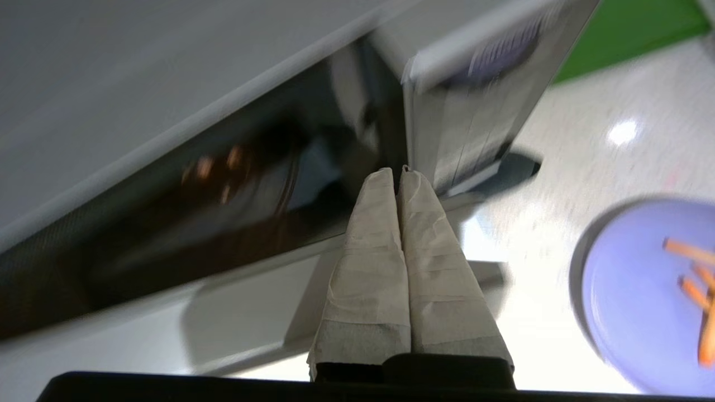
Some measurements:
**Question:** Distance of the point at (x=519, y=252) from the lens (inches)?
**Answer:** 14.4 inches

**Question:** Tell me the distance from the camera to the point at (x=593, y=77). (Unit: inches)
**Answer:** 15.2 inches

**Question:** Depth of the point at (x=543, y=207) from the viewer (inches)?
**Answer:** 14.6 inches

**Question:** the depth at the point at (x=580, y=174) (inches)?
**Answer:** 14.6 inches

